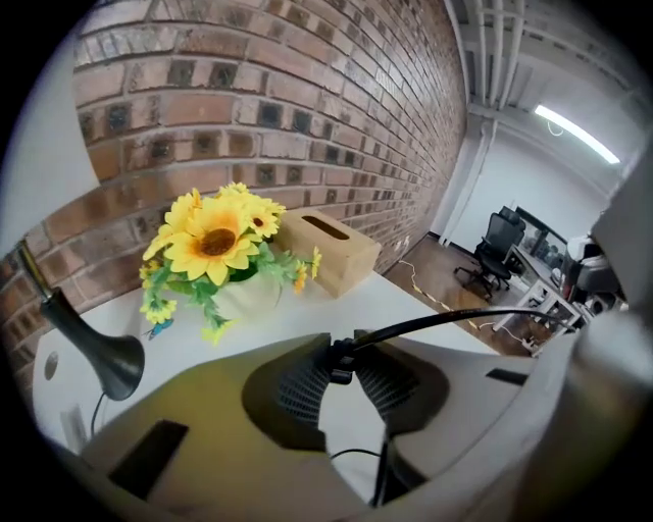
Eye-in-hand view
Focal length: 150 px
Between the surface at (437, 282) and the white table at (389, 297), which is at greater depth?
The surface at (437, 282)
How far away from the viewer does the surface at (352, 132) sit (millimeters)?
375 mm
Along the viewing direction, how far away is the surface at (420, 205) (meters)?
1.395 m
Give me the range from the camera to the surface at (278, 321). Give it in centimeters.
20.7 cm
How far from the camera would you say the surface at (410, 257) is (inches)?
79.6 in
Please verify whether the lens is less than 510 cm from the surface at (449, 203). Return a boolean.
True
